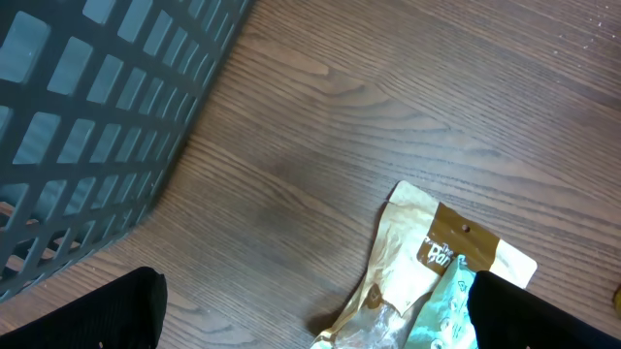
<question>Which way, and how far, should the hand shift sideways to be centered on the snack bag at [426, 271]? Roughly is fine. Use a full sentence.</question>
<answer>To be in line with the snack bag at [426, 271], the fingertips should slide 10 cm to the right.</answer>
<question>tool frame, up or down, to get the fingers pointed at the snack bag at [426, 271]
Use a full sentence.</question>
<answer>In the gripper's own frame, the vertical direction toward the snack bag at [426, 271] is down.</answer>
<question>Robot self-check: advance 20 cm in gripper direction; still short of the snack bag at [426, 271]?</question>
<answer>Nope.</answer>
